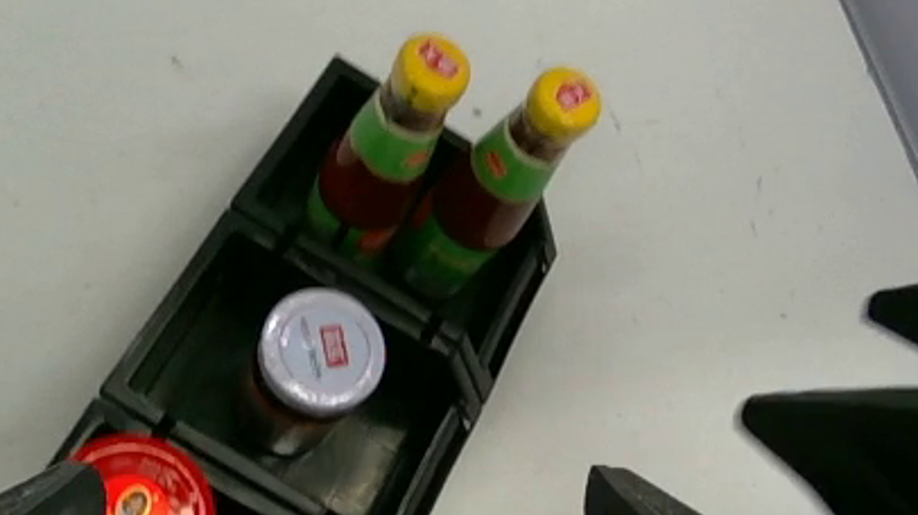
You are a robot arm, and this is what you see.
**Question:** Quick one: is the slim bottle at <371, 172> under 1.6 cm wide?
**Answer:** no

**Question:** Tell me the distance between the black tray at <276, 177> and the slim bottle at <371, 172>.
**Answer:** 7.9 cm

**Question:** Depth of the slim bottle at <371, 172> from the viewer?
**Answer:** 42.9 cm

